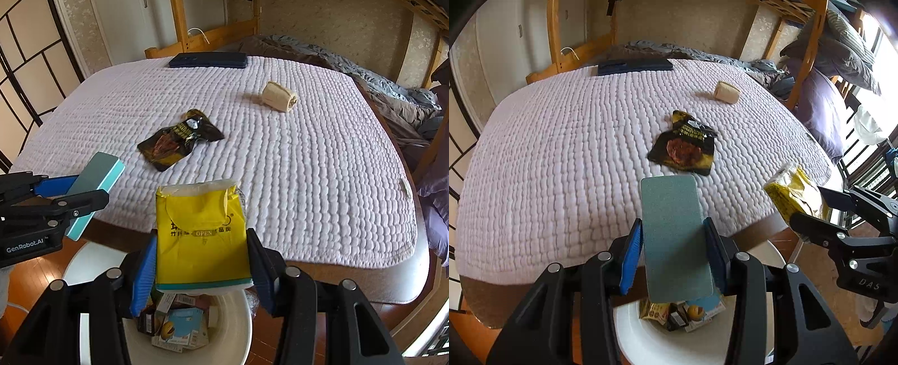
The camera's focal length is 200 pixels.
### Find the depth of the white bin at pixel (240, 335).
0.189 m

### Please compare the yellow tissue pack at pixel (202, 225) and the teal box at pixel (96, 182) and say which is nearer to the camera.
the yellow tissue pack

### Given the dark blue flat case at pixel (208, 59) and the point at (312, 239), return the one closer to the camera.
the point at (312, 239)

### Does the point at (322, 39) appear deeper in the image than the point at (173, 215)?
yes

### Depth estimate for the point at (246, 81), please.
0.314 m

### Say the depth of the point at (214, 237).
0.106 m

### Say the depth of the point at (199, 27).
1.659 m

